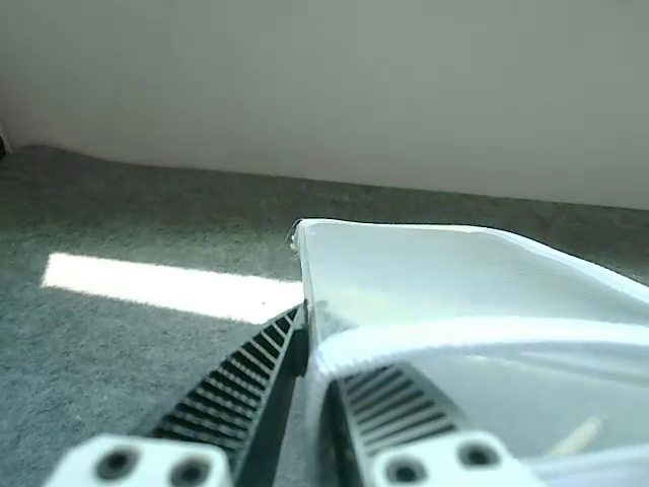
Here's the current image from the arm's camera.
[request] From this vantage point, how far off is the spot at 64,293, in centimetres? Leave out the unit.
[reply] 38.6
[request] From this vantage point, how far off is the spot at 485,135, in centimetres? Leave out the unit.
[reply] 48.0
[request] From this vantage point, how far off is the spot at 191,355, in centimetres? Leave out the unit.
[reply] 33.7
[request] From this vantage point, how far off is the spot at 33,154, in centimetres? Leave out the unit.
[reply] 57.3
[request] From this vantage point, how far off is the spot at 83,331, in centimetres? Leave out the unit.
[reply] 35.4
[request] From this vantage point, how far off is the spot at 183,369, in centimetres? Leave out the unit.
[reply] 32.7
